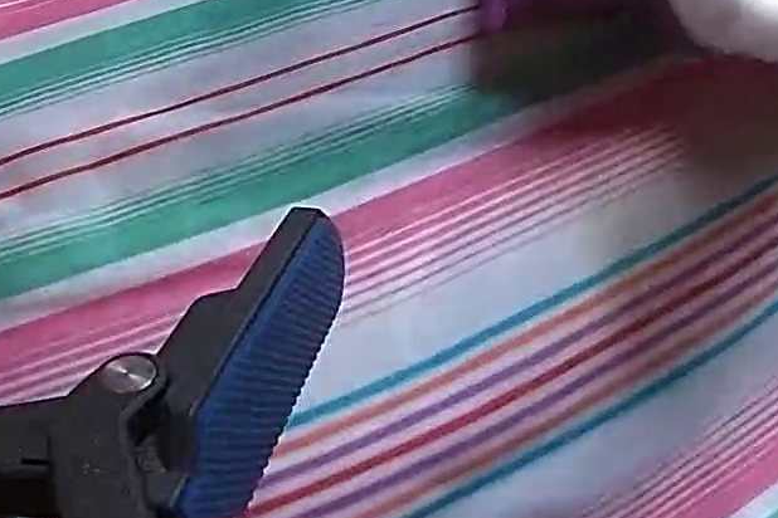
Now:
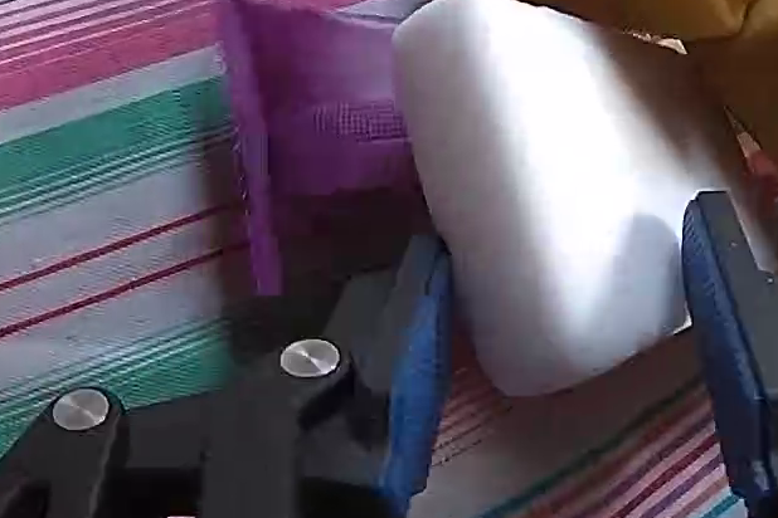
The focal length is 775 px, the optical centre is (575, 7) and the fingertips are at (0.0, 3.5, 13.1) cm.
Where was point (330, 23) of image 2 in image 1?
out of view
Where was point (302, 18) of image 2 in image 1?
out of view
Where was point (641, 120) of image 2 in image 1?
out of view
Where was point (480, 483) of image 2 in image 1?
[677, 203]
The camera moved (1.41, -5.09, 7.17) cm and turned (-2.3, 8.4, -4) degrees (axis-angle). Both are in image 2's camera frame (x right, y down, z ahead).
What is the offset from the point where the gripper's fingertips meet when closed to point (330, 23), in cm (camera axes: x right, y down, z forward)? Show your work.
In image 1: out of view, so can't triangulate
Depth ≈ 13.8 cm
Right of the camera = (x − centre x) × depth ÷ focal length = (330 − 575) × 13.8 ÷ 775 = -4.4 cm
Down from the camera = (y − centre y) × depth ÷ focal length = (23 − 7) × 13.8 ÷ 775 = 0.3 cm
Offset = (right, down, depth) − fingertips = (-4.4, 0.3, 13.8) − (0.0, 3.5, 13.1) = (-4.4, -3.2, 0.7) cm
Between the fingers? no
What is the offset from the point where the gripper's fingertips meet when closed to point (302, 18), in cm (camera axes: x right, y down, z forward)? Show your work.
In image 1: out of view, so can't triangulate
Depth ≈ 13.7 cm
Right of the camera ≈ -5.0 cm
Down from the camera ≈ 0.2 cm
Offset = (right, down, depth) − fingertips = (-5.0, 0.2, 13.7) − (0.0, 3.5, 13.1) = (-5.0, -3.3, 0.6) cm
Between the fingers? no
